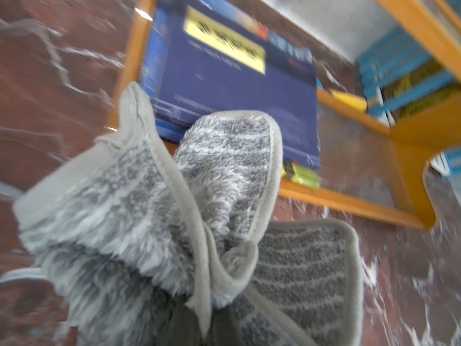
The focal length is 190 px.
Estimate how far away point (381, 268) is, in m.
0.273
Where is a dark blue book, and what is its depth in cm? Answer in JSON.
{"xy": [211, 67], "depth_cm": 18.2}
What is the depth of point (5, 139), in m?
0.139
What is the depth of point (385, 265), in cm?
27.9
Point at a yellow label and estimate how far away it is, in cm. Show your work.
Pixel: (205, 29)
Edge pixels: (185, 18), (264, 62)
Size in pixels = √((264 − 185)² + (62 − 18)²) = 90 px
True size ≈ 9.3 cm
Depth = focal length × true size / size in pixels = 190 × 9.3 / 90 = 19.6 cm
